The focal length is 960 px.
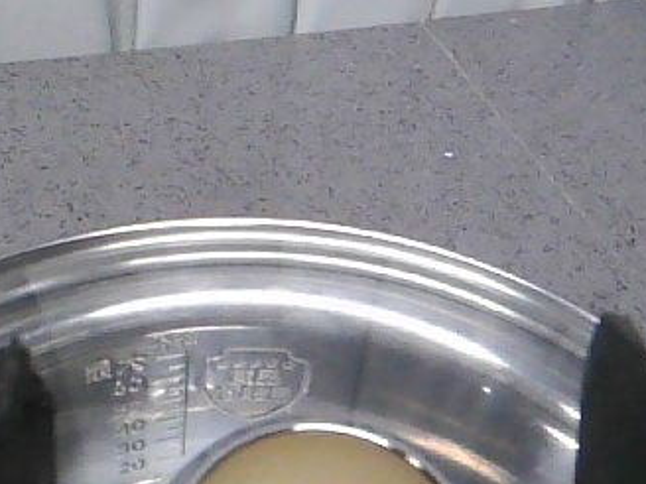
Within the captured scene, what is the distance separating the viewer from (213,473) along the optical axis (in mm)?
127

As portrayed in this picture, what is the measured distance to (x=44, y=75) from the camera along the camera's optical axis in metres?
0.51

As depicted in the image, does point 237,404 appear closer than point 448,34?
Yes

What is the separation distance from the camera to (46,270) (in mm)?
224

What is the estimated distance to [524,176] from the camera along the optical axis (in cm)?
49.7

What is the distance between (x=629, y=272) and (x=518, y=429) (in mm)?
244

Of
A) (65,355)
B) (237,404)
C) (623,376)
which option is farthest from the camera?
(237,404)

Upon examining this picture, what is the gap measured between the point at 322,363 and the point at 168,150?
25.6cm

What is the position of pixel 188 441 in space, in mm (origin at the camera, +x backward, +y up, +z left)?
(-250, -51, 34)

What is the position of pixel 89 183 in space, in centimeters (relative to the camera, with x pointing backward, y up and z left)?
(-45.1, 2.7, 10.8)

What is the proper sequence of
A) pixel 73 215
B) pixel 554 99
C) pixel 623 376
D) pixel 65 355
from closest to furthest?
pixel 623 376, pixel 65 355, pixel 73 215, pixel 554 99

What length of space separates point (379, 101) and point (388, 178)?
0.218ft

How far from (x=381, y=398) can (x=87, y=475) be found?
7.4 cm

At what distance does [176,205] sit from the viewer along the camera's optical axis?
1.468ft

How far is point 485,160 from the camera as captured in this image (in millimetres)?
502

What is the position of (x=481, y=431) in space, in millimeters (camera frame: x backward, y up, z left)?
(-236, -46, -39)

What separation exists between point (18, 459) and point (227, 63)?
453mm

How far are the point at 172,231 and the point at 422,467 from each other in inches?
4.91

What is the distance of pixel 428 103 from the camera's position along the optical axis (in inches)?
21.03

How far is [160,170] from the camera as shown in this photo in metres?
0.47

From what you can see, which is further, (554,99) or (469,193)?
(554,99)

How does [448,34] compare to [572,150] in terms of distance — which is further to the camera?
[448,34]

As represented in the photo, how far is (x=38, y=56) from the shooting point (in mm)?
515
